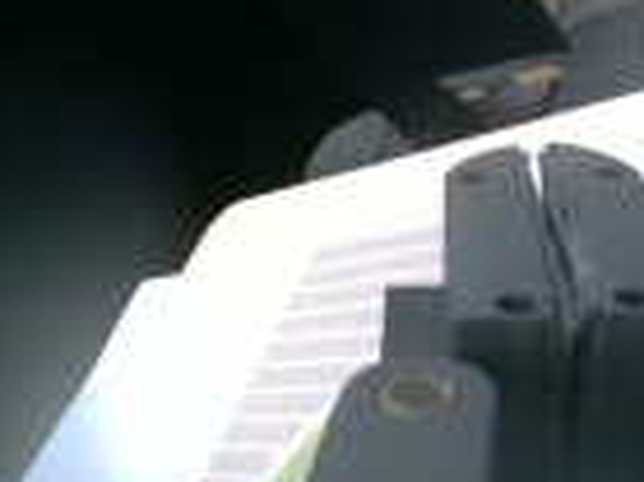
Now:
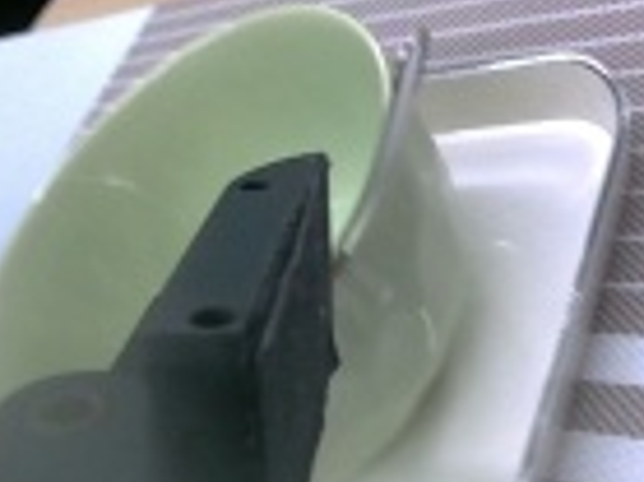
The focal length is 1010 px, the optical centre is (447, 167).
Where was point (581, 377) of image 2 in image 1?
out of view
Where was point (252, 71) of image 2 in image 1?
hidden
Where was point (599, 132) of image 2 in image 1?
out of view
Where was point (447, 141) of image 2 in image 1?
out of view
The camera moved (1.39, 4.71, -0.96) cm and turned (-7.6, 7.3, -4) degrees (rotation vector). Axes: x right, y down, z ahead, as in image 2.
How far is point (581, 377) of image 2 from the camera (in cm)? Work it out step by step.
Match in image 1: out of view, so can't triangulate
Estimated depth ~ 21.7 cm
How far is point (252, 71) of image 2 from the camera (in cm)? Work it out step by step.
Match in image 1: hidden, so can't triangulate
Estimated depth ~ 25.7 cm
